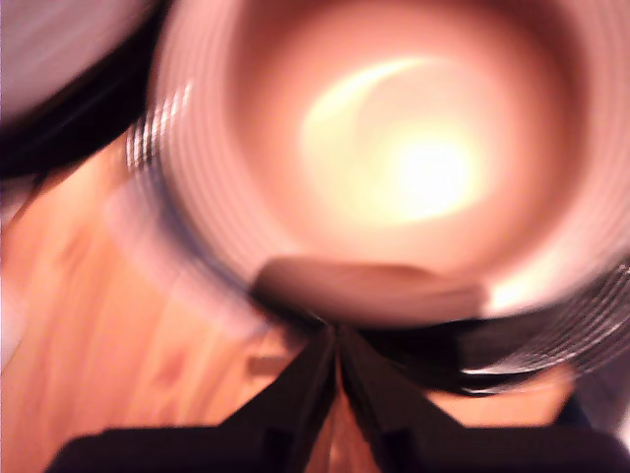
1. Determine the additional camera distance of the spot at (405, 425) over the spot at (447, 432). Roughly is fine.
about 2 centimeters
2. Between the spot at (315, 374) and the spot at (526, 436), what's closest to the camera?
the spot at (526, 436)
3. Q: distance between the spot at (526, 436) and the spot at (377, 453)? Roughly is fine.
about 3 centimeters
